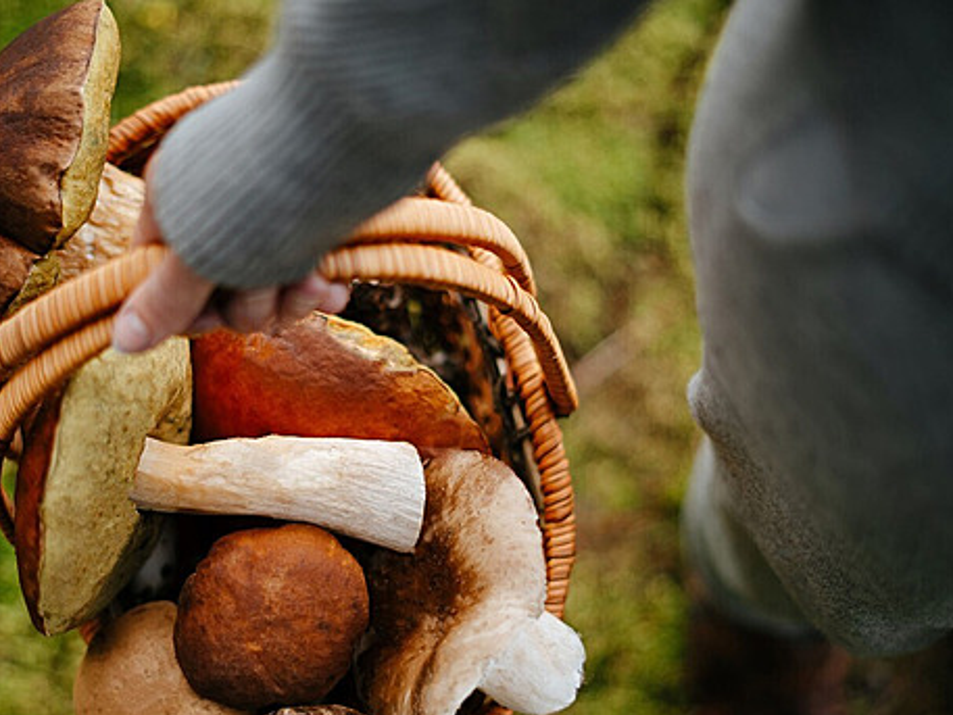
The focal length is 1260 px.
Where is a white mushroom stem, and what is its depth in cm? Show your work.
Pixel: (292, 484)
Opposite edges: (138, 470), (424, 495)
Size in pixels = sqrt((424 - 138)^2 + (495 - 470)^2) = 287 px
Real size ≈ 13.6 cm
Depth = focal length * real size / size in pixels = 1260 * 13.6 / 287 = 59.7 cm
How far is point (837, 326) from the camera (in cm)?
42.2
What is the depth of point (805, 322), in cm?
43.0
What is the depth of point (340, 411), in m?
0.61
